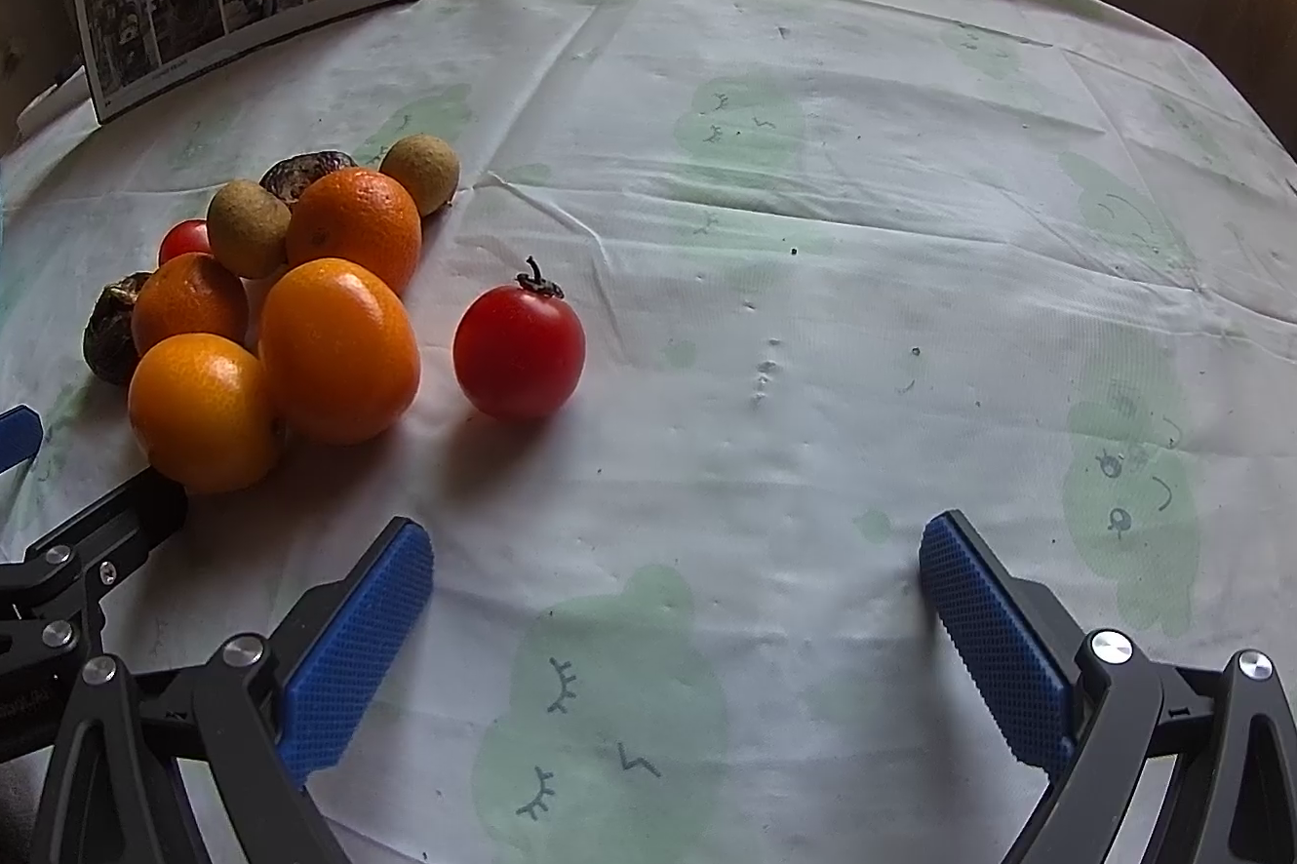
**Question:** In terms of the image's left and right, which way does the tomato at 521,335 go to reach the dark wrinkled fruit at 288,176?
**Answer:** left

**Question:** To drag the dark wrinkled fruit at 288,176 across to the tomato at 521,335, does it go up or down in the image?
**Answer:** down

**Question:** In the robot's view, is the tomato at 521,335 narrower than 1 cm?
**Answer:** no

